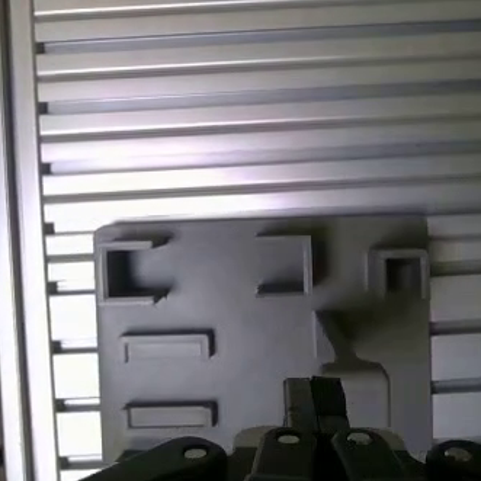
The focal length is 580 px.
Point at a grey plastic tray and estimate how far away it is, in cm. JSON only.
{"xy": [237, 307], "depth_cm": 37.3}
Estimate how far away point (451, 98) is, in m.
0.37
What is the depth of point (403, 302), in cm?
37.4
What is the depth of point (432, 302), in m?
0.38
